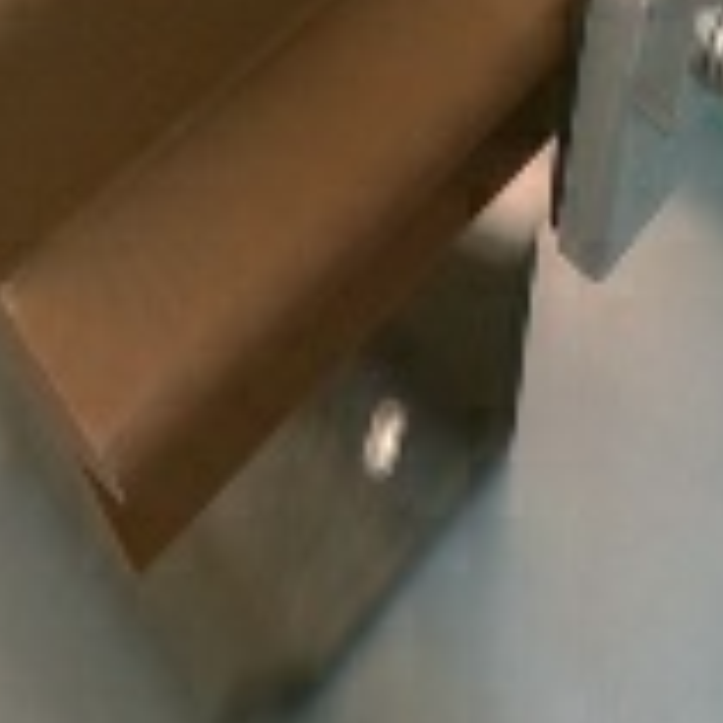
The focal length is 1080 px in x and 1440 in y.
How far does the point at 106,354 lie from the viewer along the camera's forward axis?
0.117m

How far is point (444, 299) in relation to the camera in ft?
0.942

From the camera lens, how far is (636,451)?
31.3cm

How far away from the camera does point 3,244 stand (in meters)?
0.121

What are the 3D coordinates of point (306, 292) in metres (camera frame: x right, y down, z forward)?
(-0.006, -0.006, 0.122)

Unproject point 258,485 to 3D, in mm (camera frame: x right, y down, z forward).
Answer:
(-28, 25, 304)

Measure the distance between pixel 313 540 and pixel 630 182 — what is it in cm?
17.9

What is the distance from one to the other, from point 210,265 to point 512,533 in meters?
0.197

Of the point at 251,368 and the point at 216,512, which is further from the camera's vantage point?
the point at 216,512

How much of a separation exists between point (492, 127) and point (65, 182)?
5.1 centimetres

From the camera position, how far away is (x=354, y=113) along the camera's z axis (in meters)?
0.128

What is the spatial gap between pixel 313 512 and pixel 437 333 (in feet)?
0.165

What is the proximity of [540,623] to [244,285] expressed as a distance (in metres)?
0.192

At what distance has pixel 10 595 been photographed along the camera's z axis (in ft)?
0.983

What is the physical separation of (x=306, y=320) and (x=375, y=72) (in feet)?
0.081

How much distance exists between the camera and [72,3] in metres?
0.117

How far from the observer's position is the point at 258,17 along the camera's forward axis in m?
0.131

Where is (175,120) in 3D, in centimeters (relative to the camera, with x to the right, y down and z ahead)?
(-2.2, -2.2, 12.8)

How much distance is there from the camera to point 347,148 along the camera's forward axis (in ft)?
0.413
